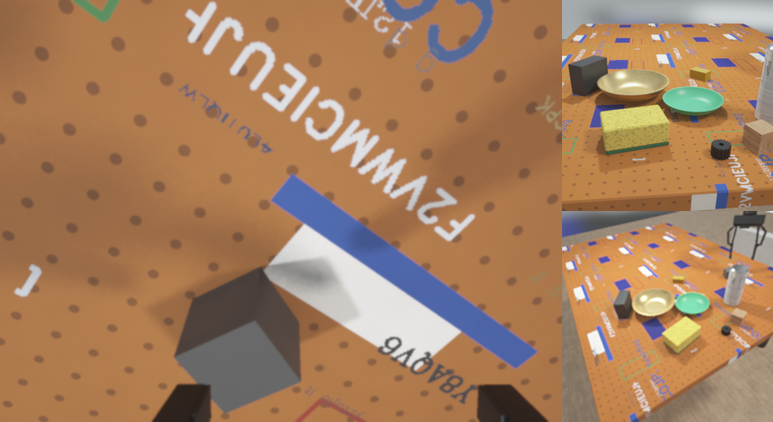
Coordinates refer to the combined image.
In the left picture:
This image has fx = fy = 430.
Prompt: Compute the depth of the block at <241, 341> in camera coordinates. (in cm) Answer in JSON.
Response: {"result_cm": 15.7}

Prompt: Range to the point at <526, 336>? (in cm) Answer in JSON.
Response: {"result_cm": 19.9}

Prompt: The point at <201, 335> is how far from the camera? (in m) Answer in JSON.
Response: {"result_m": 0.163}

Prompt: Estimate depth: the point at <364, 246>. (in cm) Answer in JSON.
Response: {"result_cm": 17.9}

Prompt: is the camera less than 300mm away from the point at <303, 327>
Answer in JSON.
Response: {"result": true}

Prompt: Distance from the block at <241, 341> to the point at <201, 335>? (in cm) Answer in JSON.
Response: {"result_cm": 1.6}

